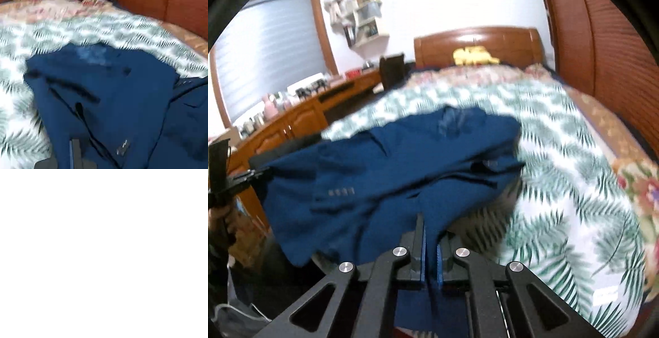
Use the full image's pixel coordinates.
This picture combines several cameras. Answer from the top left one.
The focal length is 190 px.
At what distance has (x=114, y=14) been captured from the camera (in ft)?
4.022

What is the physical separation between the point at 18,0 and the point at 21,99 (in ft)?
4.767

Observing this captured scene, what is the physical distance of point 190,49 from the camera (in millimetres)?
800

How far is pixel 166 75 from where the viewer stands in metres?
0.478

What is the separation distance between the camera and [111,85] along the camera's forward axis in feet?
1.485

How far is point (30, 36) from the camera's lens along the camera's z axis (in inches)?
32.05

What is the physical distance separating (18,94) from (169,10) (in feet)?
3.966

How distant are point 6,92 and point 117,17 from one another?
0.932 m

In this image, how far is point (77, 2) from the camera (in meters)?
1.662

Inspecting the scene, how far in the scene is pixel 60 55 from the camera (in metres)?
0.598

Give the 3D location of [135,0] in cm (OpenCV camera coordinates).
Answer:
(30.9, -74.4, 157.4)

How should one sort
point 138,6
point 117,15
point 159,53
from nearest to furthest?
point 159,53 < point 117,15 < point 138,6

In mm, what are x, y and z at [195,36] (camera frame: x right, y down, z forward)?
(488, -252, 894)

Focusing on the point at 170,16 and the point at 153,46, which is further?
the point at 170,16

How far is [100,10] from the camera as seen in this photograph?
1.456 m

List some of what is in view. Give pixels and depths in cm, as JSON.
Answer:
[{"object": "navy suit jacket", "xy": [118, 106], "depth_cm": 37.0}]

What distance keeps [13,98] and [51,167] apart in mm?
368

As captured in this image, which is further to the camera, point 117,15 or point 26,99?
point 117,15
